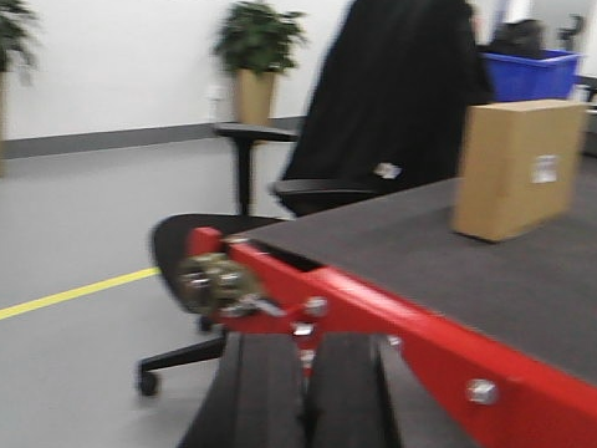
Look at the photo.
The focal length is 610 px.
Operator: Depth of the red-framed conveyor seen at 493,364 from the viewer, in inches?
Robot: The red-framed conveyor seen at 493,364 sits about 19.0 in away.
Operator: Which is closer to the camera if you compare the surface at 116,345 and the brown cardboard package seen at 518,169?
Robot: The brown cardboard package seen at 518,169, by the look of it.
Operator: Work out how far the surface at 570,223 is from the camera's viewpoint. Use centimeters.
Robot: I'd say 83.9 cm.
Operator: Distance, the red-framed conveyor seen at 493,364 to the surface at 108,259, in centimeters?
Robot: Close to 216.6 cm.
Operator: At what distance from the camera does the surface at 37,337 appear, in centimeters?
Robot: About 189.5 cm.
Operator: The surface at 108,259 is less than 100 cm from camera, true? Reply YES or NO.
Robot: NO
